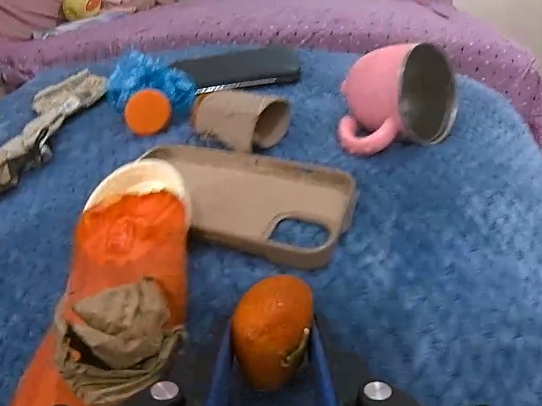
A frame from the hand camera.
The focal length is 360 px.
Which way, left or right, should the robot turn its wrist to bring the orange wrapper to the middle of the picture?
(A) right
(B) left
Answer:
B
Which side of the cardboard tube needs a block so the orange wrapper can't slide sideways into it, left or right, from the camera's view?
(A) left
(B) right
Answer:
A
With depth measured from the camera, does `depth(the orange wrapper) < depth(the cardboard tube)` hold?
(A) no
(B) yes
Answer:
B
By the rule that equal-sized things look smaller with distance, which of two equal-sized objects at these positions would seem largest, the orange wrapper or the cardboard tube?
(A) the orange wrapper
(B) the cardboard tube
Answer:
A
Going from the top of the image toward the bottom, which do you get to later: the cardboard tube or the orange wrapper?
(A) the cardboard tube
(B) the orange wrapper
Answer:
B
